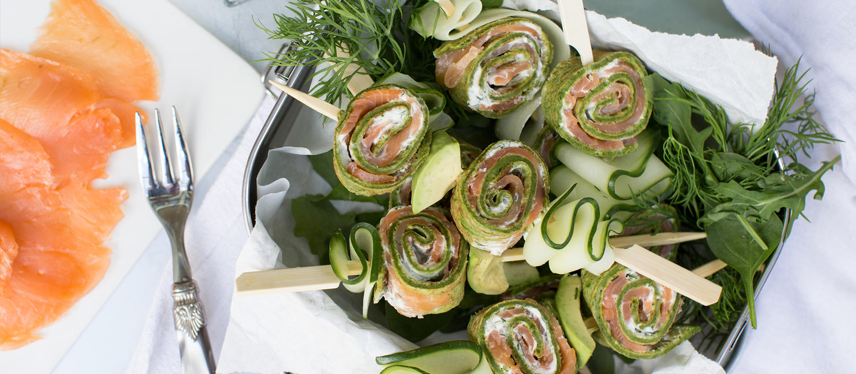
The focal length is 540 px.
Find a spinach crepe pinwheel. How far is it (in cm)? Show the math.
Pixel: (634, 312)
Opposite edges: (582, 277), (679, 343)
Apparent size = sqrt((679 - 582)^2 + (343 - 277)^2) = 117 px
Physical size ≈ 4.4 cm
Distance from the camera = focal length * physical size / apparent size = 540 * 4.4 / 117 = 20.3 cm
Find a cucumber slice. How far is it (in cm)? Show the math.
Pixel: (618, 168)
Opposite edges: (556, 157), (671, 172)
Apparent size = sqrt((671 - 556)^2 + (172 - 157)^2) = 116 px
Physical size ≈ 4.2 cm
Distance from the camera = focal length * physical size / apparent size = 540 * 4.2 / 116 = 19.6 cm
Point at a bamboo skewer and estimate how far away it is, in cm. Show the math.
Pixel: (331, 280)
Opposite edges: (238, 283), (704, 236)
Apparent size = sqrt((704 - 238)^2 + (283 - 236)^2) = 468 px
Physical size ≈ 15.2 cm
Distance from the camera = focal length * physical size / apparent size = 540 * 15.2 / 468 = 17.5 cm
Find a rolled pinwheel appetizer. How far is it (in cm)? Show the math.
Pixel: (495, 66)
Opposite edges: (441, 84), (551, 46)
Apparent size = sqrt((551 - 441)^2 + (84 - 46)^2) = 116 px
Physical size ≈ 4.2 cm
Distance from the camera = focal length * physical size / apparent size = 540 * 4.2 / 116 = 19.6 cm
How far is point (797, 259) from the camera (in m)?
0.237
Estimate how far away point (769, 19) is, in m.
0.216
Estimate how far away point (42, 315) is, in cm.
24.9
